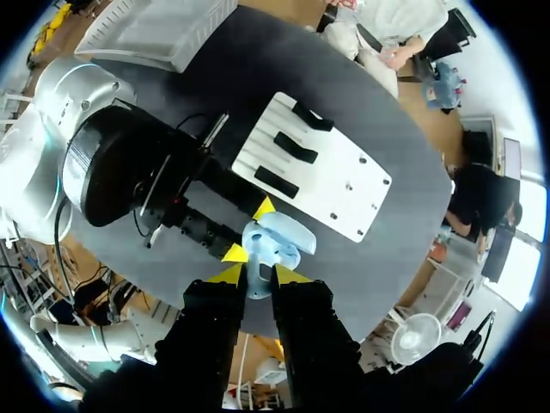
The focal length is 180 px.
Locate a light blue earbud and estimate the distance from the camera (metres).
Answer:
[256, 279], 0.095 metres

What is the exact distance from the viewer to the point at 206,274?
0.320m

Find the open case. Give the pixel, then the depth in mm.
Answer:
[279,237], 131 mm

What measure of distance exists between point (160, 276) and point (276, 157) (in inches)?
12.93

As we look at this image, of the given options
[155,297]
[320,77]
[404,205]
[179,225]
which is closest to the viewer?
[179,225]

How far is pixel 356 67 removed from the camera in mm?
278

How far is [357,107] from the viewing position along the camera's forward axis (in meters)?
0.295

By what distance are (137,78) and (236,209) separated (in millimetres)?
331

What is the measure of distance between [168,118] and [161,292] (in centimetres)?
35.3

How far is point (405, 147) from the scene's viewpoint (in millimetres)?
325

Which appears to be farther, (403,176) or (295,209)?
(403,176)

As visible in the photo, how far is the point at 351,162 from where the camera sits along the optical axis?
0.307m

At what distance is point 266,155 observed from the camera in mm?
286

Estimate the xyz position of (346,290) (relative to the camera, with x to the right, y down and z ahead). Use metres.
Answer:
(0.200, 0.220, 0.375)

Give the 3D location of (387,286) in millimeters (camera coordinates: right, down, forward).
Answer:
(358, 251, 402)

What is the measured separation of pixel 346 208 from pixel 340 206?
0.048 feet

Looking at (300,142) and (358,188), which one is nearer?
(300,142)

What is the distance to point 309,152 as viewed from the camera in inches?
10.30

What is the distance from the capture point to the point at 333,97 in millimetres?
286
